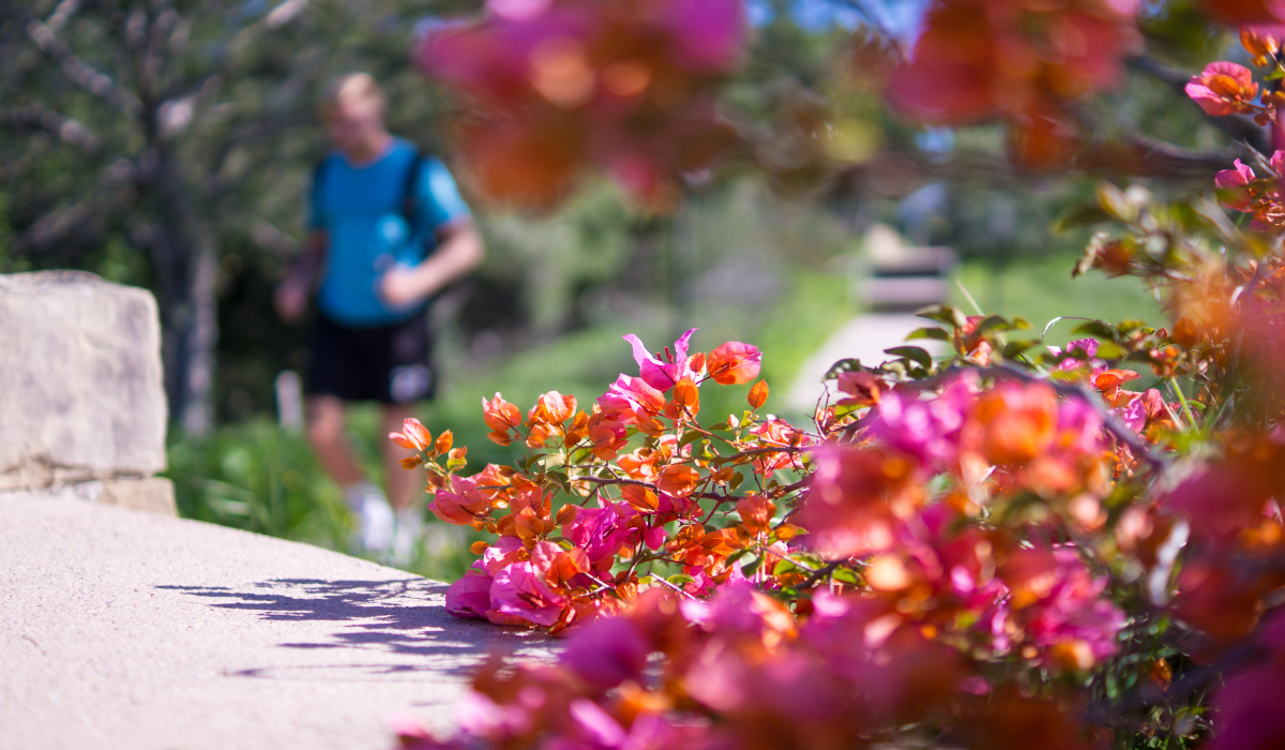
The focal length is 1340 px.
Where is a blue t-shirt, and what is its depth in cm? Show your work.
Pixel: (377, 228)
Edge pixels: (336, 321), (411, 146)
Span in the image = sqrt((411 - 336)^2 + (321 - 146)^2) = 190 px
True span: about 65.8 cm
Distance from the camera = focal length * true span / span in the image = 1340 * 65.8 / 190 = 464.1 cm
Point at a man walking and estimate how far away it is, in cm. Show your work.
Pixel: (375, 294)
Edge pixels: (372, 77), (372, 549)
Span in the image = 549 - 77 = 472 px
True span: about 162.4 cm
Distance from the camera = focal length * true span / span in the image = 1340 * 162.4 / 472 = 461.1 cm
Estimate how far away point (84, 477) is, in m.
3.761
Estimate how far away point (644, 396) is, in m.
2.593
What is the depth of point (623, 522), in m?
2.645
